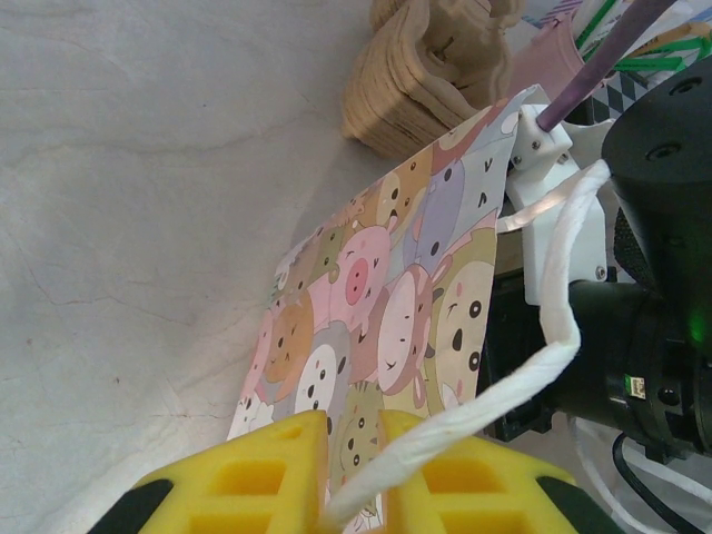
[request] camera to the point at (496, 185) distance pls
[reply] 146mm
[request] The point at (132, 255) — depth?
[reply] 328mm
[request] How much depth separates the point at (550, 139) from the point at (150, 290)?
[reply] 168mm
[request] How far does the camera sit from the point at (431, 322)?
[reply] 152mm
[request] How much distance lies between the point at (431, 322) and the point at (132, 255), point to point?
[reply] 262mm
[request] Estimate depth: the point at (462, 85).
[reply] 386mm
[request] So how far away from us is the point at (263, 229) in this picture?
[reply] 384mm
